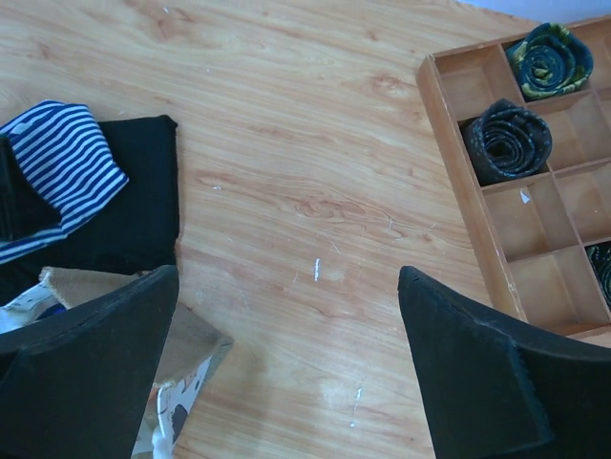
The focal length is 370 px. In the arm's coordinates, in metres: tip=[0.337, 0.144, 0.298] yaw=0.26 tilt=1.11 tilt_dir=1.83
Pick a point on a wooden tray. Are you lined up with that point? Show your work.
Wooden tray: pixel (533, 225)
Going straight down, the gripper lands at: (296, 304)
Offset right in the picture ≈ 0.280 m
Offset up in the picture ≈ 0.091 m
Picture right, in the arm's axes = (cos(yaw), sin(yaw)) = (cos(0.26), sin(0.26)) = (0.966, 0.257)
Picture up, in the arm's axes = (-sin(yaw), cos(yaw)) = (-0.257, 0.966)
Move = offset right × picture right + offset up × picture up = 0.280 × (0.966, 0.257) + 0.091 × (-0.257, 0.966) = (0.247, 0.160) m
New position = tip + move = (0.337, 0.144) + (0.247, 0.160) = (0.584, 0.304) m
Length of the move = √(0.247² + 0.160²) = 0.294 m
Lined up (within 0.02 m)? 0.294 ≥ 0.02, so no
